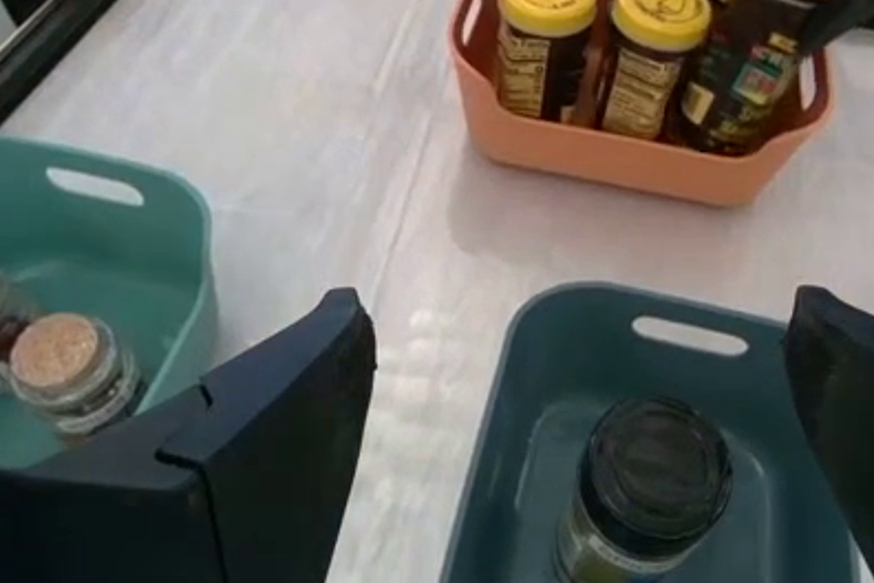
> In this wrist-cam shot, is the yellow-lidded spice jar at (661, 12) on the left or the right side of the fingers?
right
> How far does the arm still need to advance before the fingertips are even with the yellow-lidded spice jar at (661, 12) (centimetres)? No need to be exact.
27
